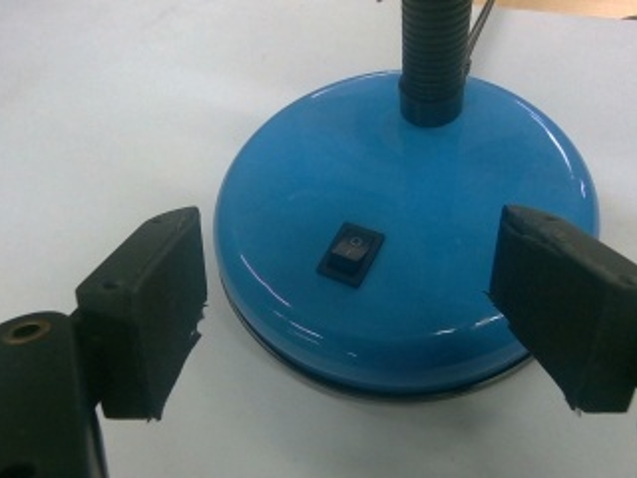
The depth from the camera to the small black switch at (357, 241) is 14 centimeters.
